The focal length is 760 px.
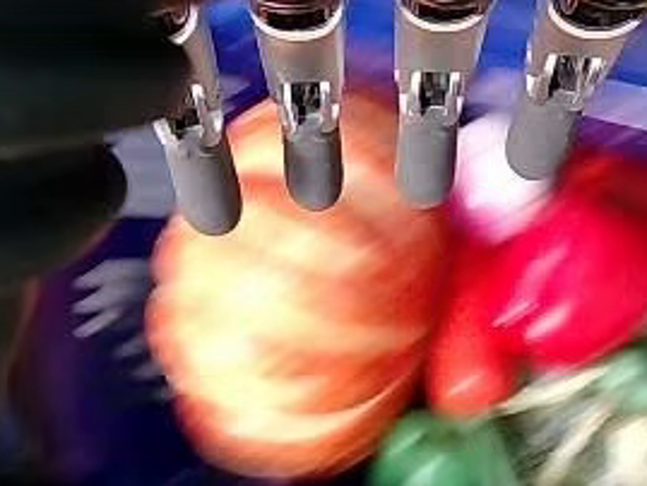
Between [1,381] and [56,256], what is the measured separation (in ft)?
0.058

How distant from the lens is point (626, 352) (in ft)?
1.145

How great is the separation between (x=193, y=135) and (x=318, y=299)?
170 mm

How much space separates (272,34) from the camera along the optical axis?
14.6 centimetres

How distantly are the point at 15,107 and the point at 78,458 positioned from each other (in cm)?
38.1

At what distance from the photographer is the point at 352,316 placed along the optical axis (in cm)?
32.9

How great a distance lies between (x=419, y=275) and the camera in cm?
33.5

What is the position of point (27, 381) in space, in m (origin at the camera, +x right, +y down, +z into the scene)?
(-0.148, 0.070, 0.381)

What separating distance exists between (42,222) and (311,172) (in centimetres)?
13.1

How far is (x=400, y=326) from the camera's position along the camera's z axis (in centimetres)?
33.4

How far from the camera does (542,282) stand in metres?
0.333

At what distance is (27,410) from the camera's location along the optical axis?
38.2cm

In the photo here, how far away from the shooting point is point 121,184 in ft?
0.222

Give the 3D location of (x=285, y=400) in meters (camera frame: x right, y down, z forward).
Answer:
(-0.017, 0.071, 0.338)

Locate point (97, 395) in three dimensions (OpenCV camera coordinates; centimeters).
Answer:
(-11.9, 8.1, 39.9)

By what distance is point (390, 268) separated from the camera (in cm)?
32.9
